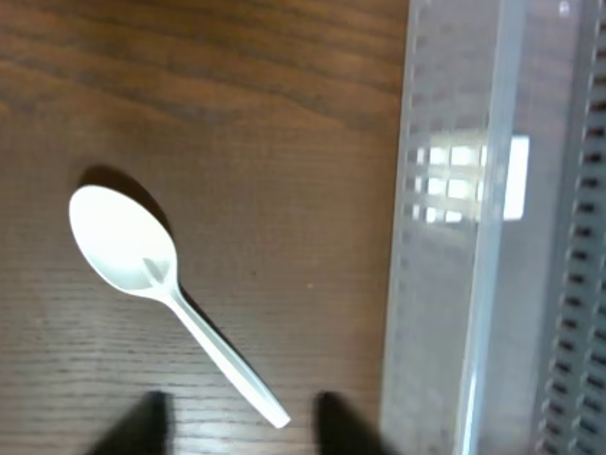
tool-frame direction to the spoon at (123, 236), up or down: Down.
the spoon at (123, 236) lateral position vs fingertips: Left 5.4 cm.
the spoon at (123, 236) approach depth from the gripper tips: 13.2 cm.
